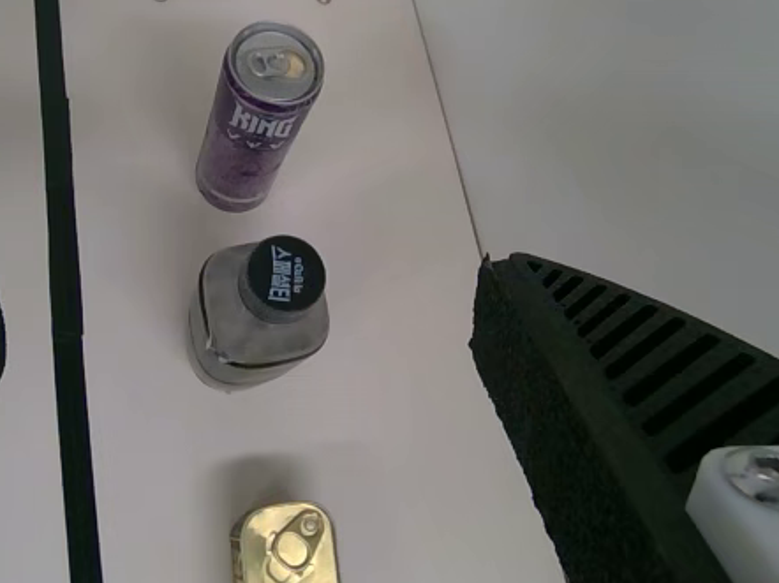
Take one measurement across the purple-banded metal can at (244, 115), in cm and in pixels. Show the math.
Actual span ≈ 5.2 cm
Edge pixels: (213, 107), (298, 129)
Apparent span = √((298 − 213)² + (129 − 107)²) = 88 px
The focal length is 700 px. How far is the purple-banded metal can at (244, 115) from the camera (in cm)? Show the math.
Depth = focal length × actual span ÷ apparent span = 700 × 5.2 ÷ 88 = 41.4 cm
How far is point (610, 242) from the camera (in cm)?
42.1
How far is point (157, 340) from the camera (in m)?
0.463
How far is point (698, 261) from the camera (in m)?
0.362
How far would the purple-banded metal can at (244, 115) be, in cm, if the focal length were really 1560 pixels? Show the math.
Depth = focal length × actual span ÷ apparent span = 1560 × 5.2 ÷ 88 = 92.2 cm
